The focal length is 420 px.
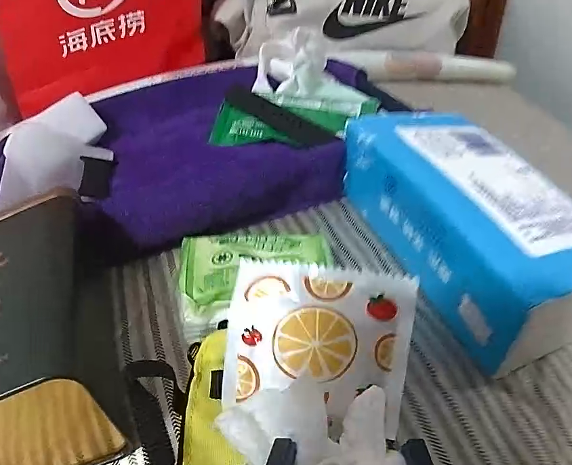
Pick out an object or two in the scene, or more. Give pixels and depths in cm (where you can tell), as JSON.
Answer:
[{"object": "striped bed cover", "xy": [525, 451], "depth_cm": 13.8}, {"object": "yellow mesh pouch", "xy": [207, 438]}, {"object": "orange-print tissue pack", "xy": [322, 336], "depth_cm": 13.0}, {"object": "beige Nike bag", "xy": [356, 4], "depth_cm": 44.7}, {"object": "dark green tin box", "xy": [3, 322], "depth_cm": 12.1}, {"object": "purple towel", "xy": [193, 180], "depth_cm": 23.0}]

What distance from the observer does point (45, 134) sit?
279mm

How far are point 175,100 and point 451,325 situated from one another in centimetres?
32.0

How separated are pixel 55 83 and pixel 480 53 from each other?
0.689 m

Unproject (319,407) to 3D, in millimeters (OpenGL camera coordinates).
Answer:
(9, -50, -111)

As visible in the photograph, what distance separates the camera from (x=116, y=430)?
13.1 centimetres

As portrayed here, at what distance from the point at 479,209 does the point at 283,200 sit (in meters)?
0.121

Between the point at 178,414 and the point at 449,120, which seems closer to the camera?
the point at 178,414

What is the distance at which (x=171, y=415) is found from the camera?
0.517 feet

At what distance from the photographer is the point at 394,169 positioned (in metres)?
0.201

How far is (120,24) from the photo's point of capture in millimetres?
397

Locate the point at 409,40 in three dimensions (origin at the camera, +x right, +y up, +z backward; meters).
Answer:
(0.142, 0.254, -0.478)

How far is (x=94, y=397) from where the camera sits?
0.119m

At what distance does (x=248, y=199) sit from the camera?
0.243 metres

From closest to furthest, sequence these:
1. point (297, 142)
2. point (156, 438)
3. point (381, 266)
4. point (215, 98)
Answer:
point (156, 438) < point (381, 266) < point (297, 142) < point (215, 98)

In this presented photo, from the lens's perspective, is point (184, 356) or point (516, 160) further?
point (516, 160)

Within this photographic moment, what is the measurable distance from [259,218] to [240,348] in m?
0.128

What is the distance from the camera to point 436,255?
0.183 meters
